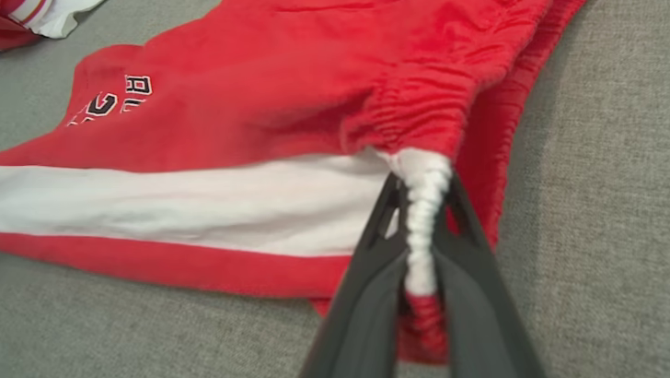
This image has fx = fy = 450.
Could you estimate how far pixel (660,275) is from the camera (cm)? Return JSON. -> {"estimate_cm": 10.7}
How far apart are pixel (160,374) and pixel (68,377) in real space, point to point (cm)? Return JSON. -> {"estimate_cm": 5.0}
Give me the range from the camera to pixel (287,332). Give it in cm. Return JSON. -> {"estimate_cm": 15.5}
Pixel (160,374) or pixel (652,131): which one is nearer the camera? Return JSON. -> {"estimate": "pixel (652,131)"}
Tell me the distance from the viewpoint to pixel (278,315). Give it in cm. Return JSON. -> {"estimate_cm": 16.0}
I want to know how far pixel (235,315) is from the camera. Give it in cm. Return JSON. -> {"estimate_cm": 16.8}
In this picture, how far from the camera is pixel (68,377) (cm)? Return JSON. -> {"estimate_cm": 19.9}
